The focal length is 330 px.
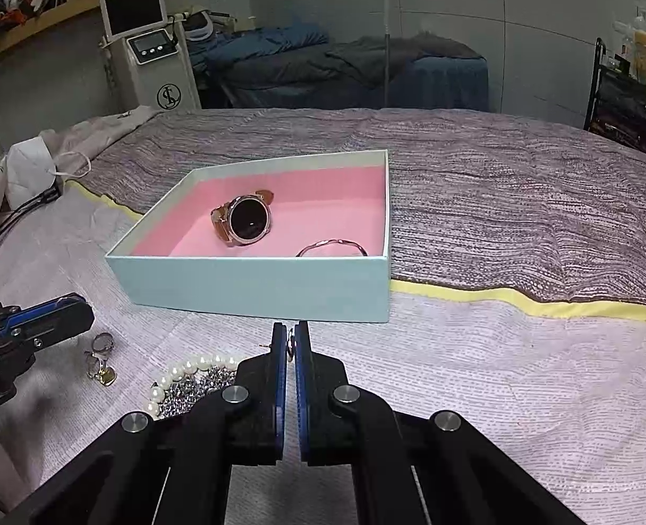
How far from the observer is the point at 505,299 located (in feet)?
0.57

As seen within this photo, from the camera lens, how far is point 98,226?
31.9cm

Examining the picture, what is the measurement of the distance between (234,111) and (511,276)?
2.026ft

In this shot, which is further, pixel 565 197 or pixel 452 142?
pixel 452 142

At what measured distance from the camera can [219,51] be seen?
56.69 inches

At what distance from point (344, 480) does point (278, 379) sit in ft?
0.23

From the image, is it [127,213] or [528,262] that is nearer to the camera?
[528,262]

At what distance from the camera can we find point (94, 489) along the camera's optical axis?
43mm

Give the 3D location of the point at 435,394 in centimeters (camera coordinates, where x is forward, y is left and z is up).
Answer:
(14.5, -5.6, -6.5)

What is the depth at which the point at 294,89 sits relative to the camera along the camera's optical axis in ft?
3.67

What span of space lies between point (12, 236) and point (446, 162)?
23.76 inches

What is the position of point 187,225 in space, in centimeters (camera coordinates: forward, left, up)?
(29.8, 13.3, 3.6)

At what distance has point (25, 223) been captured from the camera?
350mm

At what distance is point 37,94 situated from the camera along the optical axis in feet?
3.74

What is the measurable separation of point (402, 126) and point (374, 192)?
0.19 m

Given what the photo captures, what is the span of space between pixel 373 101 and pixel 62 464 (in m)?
1.05

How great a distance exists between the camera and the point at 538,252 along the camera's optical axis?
0.20 metres

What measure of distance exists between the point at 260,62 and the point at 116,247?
144.8 centimetres

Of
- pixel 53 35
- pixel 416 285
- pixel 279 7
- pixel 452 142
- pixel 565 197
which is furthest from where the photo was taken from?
pixel 279 7

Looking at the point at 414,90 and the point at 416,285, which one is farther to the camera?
the point at 414,90

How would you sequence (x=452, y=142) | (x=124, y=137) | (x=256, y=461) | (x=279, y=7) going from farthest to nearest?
(x=279, y=7) > (x=124, y=137) > (x=452, y=142) > (x=256, y=461)

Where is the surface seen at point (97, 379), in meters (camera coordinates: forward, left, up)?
(0.172, 0.151, -0.083)

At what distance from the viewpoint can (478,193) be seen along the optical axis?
0.898ft
